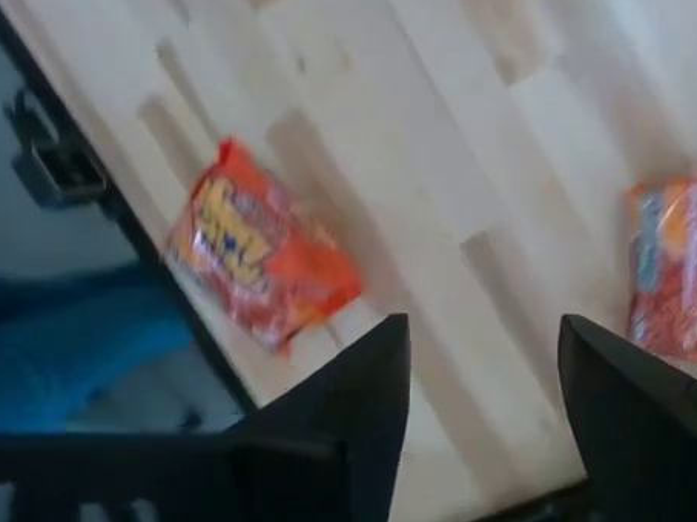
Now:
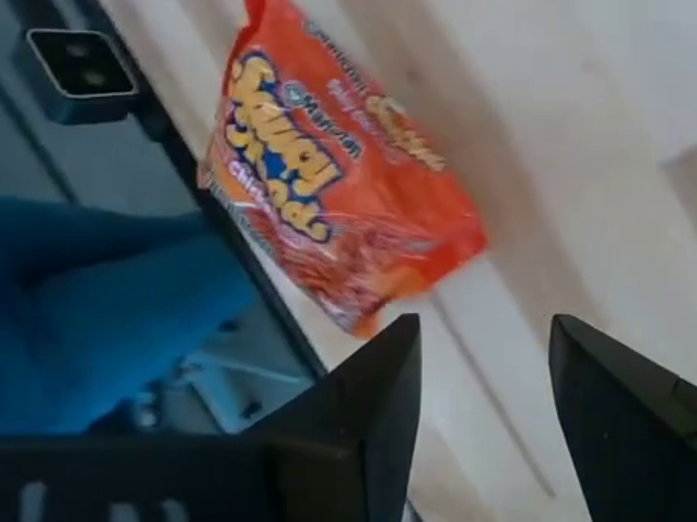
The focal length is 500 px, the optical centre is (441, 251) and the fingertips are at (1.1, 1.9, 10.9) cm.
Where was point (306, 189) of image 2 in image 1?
[251, 259]
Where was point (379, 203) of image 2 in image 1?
[298, 268]
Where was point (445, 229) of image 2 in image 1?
[338, 283]
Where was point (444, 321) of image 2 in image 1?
[335, 342]
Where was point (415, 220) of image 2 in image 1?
[320, 278]
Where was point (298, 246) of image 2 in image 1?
[241, 295]
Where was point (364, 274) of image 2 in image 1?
[286, 312]
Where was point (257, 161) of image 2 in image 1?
[216, 242]
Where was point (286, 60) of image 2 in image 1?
[242, 182]
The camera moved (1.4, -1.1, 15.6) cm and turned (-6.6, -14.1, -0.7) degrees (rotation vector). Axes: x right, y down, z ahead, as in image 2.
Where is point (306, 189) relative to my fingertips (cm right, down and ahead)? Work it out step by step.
Same point in image 1: (251, 259)
Lens distortion: small
Corrected for the turn = (251, 259) rotated by (6.6, 14.1, 0.7) degrees = (382, 201)
Disparity in x = 382 − 306 = 76 px
Pixels from centre = 382 − 441 = -59 px
Depth = (focal length × move right − pixels from centre × move ahead) ÷ disparity = (500 × 1.4 − (-59) × 15.6) ÷ 76 = (700 − (-920.4)) ÷ 76 = 1620.4 ÷ 76 = 21.3 cm
Right of the camera = (x − centre x) × depth ÷ focal length = (306 − 441) × 21.3 ÷ 500 = -5.8 cm
Down from the camera = (y − centre y) × depth ÷ focal length = (189 − 251) × 21.3 ÷ 500 = -2.6 cm
From the fingertips = (right, down, depth) − fingertips = (-5.8, -2.6, 21.3) − (1.1, 1.9, 10.9) = (-6.9, -4.5, 10.4) cm
If I closed now, would that point be between the fingertips? no
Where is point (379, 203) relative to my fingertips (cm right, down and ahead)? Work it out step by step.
Same point in image 1: (298, 268)
Lens distortion: small
Corrected for the turn = (298, 268) rotated by (6.6, 14.1, 0.7) degrees = (425, 210)
Disparity in x = 425 − 379 = 46 px
Pixels from centre = 425 − 441 = -16 px
Depth = (focal length × move right − pixels from centre × move ahead) ÷ disparity = (500 × 1.4 − (-16) × 15.6) ÷ 46 = (700 − (-249.6)) ÷ 46 = 949.6 ÷ 46 = 20.6 cm
Right of the camera = (x − centre x) × depth ÷ focal length = (379 − 441) × 20.6 ÷ 500 = -2.6 cm
Down from the camera = (y − centre y) × depth ÷ focal length = (203 − 251) × 20.6 ÷ 500 = -2.0 cm
From the fingertips = (right, down, depth) − fingertips = (-2.6, -2.0, 20.6) − (1.1, 1.9, 10.9) = (-3.7, -3.9, 9.7) cm
If I closed now, would that point be between the fingertips? no
